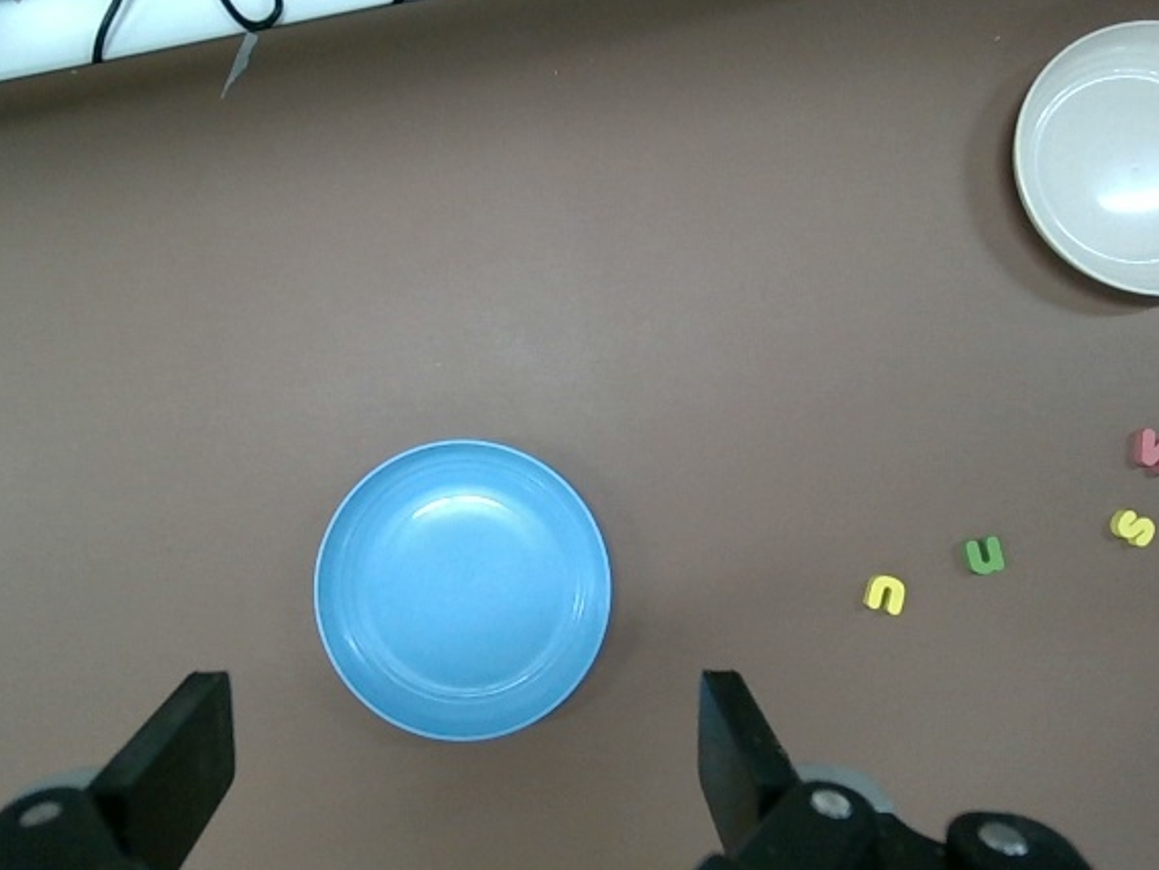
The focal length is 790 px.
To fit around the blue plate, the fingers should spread 19.6 centimeters.
